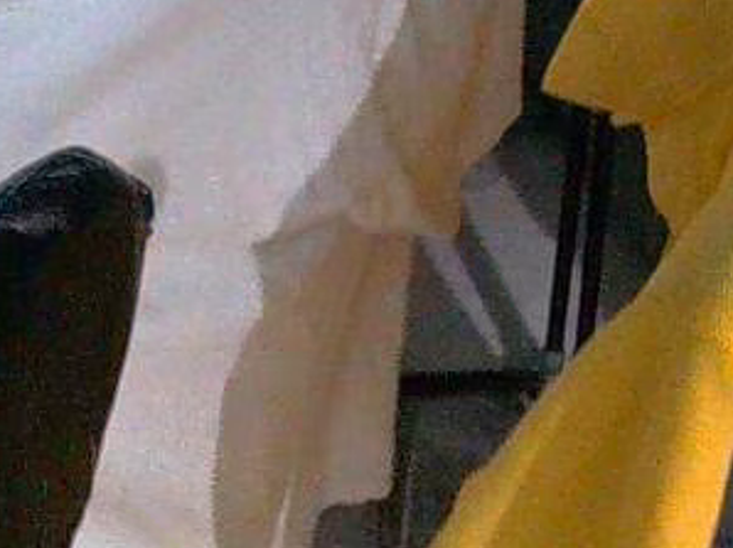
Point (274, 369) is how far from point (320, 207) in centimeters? 5.8 centimeters
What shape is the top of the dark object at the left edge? Its top is rounded.
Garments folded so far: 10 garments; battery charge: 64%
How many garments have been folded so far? 10 garments
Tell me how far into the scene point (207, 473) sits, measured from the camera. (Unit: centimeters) 33.5 centimeters
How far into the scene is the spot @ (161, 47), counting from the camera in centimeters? 24.6 centimeters
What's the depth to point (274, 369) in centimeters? 34.8 centimeters
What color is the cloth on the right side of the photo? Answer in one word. Yellow
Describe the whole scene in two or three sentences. A pale, cream-colored cloth hangs down the left and middle of the view, partly in shadow, and a bright yellow cloth is on the right. Between them is a darker area with thin black bars and some light streaks. A dark object with a rounded, shiny top shows at the left edge.
